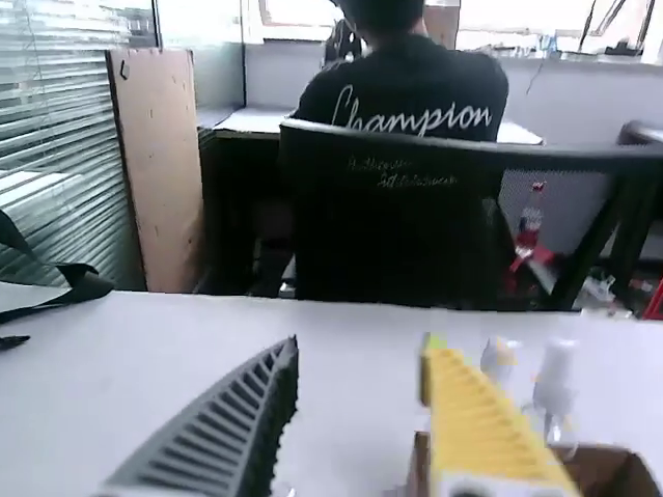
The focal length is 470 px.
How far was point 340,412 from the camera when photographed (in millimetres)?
418

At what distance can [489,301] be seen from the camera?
2.310 feet

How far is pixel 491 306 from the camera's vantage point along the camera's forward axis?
70.0 cm

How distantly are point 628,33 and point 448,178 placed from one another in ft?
6.787

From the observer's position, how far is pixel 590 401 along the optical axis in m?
0.444

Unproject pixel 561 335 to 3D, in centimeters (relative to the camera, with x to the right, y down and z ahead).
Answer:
(26.5, 10.0, 54.0)

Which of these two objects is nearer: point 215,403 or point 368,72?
point 215,403

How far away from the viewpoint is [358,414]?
1.365 feet

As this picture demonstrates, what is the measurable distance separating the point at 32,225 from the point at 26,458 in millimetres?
527

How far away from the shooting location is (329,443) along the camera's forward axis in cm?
38.5

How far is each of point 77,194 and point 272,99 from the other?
1301 mm

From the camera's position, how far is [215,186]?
1609 millimetres

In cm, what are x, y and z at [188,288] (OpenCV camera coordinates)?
(-41.9, 11.8, 137.1)

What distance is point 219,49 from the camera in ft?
5.579

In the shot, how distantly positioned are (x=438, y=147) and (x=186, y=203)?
934 mm

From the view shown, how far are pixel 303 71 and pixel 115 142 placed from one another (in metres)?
1.175

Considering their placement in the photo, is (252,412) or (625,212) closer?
(252,412)

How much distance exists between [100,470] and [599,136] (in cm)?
234.8

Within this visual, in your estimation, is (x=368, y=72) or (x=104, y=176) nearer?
(x=368, y=72)

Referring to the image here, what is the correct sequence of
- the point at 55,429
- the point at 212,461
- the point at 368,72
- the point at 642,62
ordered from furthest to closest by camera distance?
the point at 642,62 → the point at 368,72 → the point at 55,429 → the point at 212,461

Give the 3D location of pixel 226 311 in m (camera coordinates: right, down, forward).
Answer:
(-0.124, 0.075, 0.554)

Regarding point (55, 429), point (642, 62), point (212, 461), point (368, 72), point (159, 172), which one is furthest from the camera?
point (642, 62)

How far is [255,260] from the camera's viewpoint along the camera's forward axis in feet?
6.717
